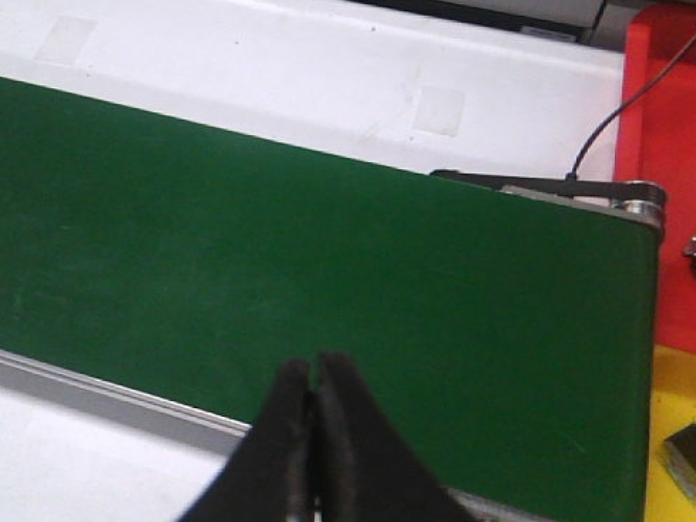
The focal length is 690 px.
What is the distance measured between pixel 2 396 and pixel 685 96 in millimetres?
458

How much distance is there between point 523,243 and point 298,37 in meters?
0.253

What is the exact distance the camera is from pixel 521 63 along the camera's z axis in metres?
0.486

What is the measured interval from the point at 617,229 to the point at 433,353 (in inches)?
4.38

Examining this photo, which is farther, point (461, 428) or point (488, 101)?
point (488, 101)

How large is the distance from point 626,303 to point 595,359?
0.106ft

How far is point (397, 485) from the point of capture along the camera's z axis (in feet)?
0.253

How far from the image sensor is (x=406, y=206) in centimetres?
35.2

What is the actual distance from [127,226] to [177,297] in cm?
5.0

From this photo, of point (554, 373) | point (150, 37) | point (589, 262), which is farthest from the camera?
point (150, 37)

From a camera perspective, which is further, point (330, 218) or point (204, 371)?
point (330, 218)

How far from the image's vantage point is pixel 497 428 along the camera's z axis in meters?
0.299

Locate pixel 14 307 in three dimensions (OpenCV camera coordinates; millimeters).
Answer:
(-156, 22, 324)

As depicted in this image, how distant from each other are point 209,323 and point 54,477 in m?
0.121

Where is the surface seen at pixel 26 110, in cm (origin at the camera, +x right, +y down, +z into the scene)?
(-18.0, -8.4, 38.1)

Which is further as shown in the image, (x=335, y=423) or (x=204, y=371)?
(x=204, y=371)

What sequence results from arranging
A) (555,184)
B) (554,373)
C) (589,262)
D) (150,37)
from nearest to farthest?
(554,373) < (589,262) < (555,184) < (150,37)

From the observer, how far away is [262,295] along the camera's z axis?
0.329m

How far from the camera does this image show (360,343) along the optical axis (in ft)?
1.041

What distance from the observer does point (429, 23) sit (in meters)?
0.505

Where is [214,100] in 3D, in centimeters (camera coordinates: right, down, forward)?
(-9.3, -11.1, 47.5)

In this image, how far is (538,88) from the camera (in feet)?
1.560

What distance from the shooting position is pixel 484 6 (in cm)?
49.8
